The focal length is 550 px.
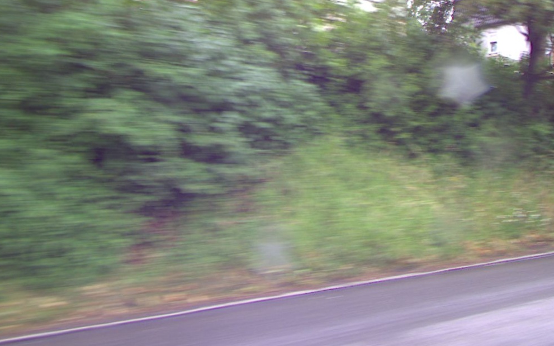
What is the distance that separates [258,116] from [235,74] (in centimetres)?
73

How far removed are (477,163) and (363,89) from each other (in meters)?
2.77

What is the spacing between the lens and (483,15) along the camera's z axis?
32.1ft

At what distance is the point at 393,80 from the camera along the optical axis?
10877mm

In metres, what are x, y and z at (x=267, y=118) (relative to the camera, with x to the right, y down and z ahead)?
(-0.15, -0.84, 8.77)

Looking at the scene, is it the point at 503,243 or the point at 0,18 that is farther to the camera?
the point at 503,243

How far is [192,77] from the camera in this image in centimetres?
714

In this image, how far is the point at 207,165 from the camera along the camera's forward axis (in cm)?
687

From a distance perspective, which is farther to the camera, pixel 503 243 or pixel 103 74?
pixel 503 243

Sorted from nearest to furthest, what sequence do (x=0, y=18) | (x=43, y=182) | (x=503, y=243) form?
(x=43, y=182) → (x=0, y=18) → (x=503, y=243)

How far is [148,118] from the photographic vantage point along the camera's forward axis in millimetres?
6076

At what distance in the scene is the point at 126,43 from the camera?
6.37 m

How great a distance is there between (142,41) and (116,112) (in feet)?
4.07

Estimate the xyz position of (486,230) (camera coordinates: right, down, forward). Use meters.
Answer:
(3.23, 0.84, 8.52)

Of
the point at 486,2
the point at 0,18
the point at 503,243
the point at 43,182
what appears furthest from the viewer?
the point at 486,2

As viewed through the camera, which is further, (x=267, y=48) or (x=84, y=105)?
(x=267, y=48)

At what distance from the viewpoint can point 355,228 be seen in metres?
7.20

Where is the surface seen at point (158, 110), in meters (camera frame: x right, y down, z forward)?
(-1.37, -0.70, 6.37)

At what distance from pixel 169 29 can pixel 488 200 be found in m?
5.75

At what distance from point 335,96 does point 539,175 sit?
14.4ft

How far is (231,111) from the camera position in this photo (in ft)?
23.3

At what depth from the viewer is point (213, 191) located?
7082 mm

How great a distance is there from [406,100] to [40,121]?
6.80 meters
